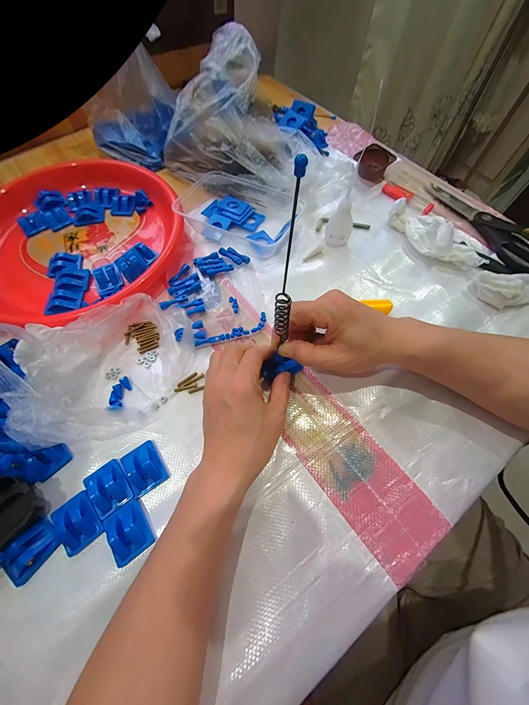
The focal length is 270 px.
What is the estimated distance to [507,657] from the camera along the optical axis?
0.204 metres

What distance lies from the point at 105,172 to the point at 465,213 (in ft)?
1.891

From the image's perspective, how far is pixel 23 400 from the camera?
0.828 feet

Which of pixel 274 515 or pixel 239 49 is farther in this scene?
pixel 239 49

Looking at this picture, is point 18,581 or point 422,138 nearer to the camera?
point 18,581

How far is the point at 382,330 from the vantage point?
9.55 inches

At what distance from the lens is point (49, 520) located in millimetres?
252

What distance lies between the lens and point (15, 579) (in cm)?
22.9

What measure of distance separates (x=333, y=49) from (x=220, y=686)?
1345 millimetres

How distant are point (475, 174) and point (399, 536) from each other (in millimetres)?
2114

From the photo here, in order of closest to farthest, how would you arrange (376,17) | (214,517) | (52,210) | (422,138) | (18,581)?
(214,517) → (18,581) → (52,210) → (376,17) → (422,138)

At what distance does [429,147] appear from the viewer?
4.057 feet

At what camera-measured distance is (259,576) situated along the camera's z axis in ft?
0.766

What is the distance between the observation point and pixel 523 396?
244 millimetres

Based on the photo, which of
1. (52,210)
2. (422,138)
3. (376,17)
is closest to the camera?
(52,210)

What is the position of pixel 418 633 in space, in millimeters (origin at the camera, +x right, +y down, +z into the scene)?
(207, 378, 357)

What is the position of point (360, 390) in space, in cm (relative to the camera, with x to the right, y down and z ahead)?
(10.8, 4.3, 29.9)

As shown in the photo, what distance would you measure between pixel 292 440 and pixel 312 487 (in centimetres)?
4.8

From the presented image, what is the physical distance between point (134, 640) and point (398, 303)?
1.319 ft

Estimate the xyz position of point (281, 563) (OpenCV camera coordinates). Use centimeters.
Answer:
(1.5, 18.8, 23.7)

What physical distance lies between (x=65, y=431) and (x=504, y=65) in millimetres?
2015

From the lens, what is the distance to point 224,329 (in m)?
0.336

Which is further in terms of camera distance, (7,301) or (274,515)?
(7,301)
